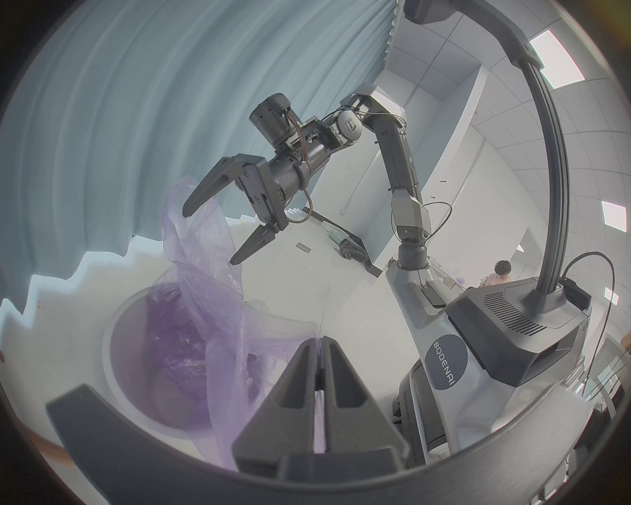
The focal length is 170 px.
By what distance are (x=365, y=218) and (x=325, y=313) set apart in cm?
204.3

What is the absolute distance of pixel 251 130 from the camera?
700 millimetres

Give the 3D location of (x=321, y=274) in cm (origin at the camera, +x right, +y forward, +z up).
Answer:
(4.2, 108.2, -14.1)

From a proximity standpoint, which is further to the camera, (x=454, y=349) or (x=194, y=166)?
(x=194, y=166)

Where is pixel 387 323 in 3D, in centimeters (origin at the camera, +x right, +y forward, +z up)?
(42.9, 92.4, -42.2)

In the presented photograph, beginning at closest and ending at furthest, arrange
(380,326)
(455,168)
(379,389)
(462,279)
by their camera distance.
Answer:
(379,389) → (380,326) → (455,168) → (462,279)

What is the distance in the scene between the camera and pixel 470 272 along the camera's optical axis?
216.4 centimetres

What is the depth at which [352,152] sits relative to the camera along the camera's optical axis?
7.309 ft

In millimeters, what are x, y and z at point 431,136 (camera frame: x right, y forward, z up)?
(1387, 1547, 1374)

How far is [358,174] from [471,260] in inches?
88.27

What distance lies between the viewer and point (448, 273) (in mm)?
2263

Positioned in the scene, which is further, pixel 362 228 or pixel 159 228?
pixel 362 228

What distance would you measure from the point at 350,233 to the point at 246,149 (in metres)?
2.046

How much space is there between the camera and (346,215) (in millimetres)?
2537

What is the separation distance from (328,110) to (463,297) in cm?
168.8

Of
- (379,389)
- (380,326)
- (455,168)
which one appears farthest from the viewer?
(455,168)

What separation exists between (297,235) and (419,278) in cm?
120.9

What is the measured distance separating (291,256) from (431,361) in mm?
951

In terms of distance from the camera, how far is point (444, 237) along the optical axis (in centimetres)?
213.7

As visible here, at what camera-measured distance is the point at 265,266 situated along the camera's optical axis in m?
0.844

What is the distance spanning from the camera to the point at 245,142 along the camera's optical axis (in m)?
0.722

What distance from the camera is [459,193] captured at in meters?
1.903

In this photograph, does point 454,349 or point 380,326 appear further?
point 380,326
